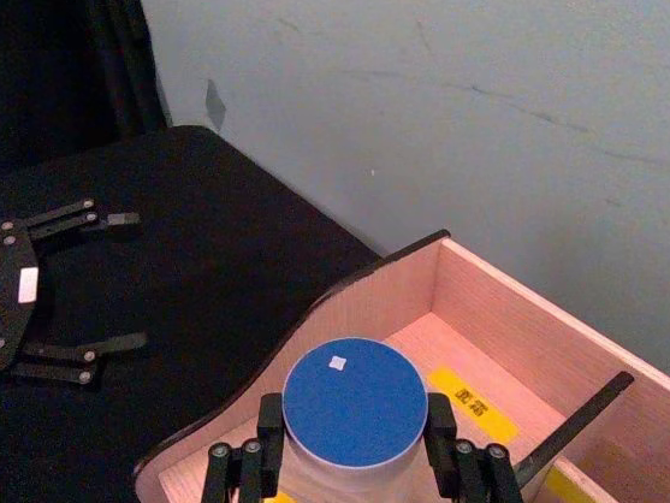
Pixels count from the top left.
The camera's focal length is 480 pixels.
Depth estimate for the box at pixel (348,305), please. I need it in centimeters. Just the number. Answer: 23.4
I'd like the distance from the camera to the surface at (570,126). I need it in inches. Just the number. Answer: 10.5
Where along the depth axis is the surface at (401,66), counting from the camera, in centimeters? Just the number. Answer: 35.5
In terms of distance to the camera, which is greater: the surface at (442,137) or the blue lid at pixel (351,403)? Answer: surface at (442,137)
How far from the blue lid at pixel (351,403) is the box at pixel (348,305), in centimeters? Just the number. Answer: 8.6
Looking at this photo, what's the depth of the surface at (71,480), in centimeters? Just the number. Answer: 29.5
